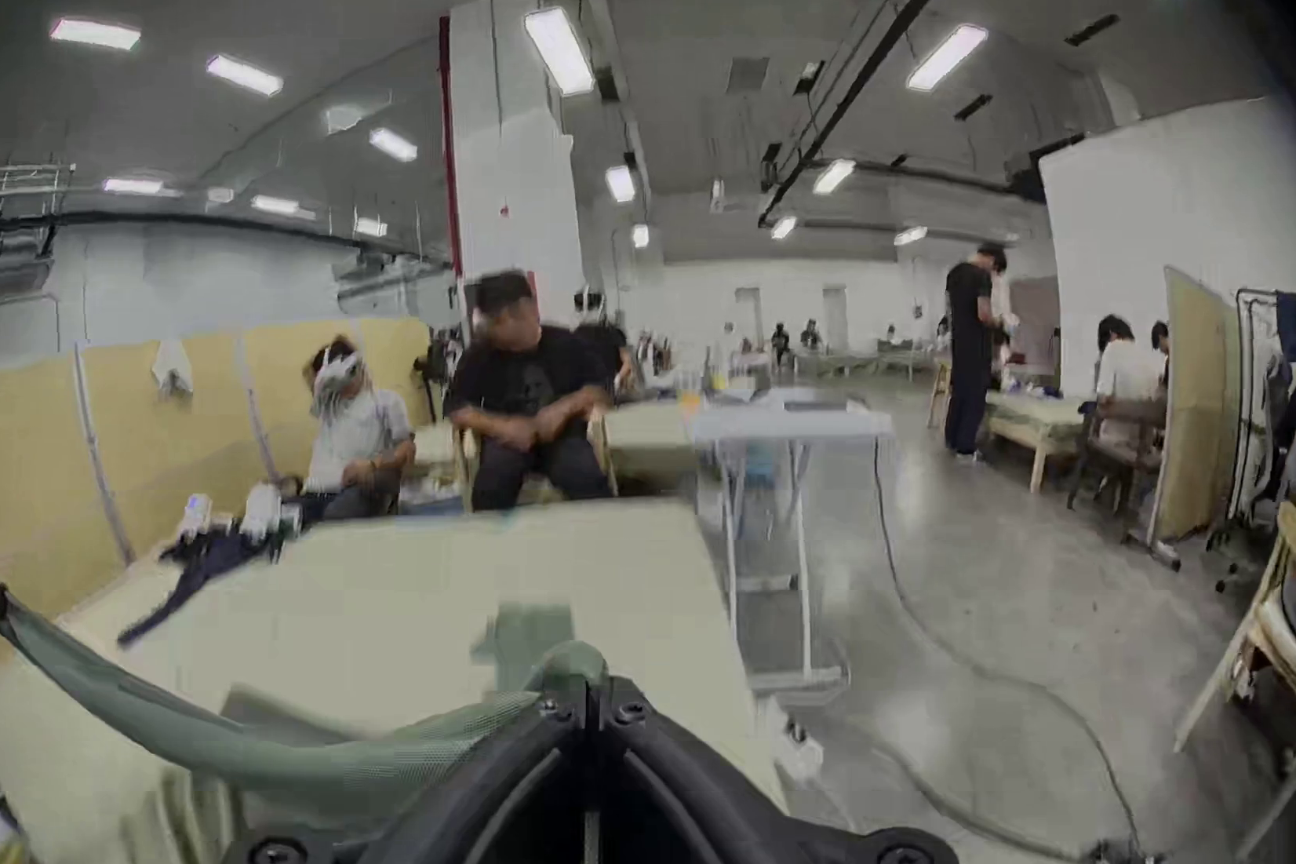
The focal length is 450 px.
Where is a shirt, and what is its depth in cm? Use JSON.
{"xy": [503, 383], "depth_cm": 145.7}
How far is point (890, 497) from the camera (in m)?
2.06
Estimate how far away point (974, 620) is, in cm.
107.4
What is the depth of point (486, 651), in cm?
56.8
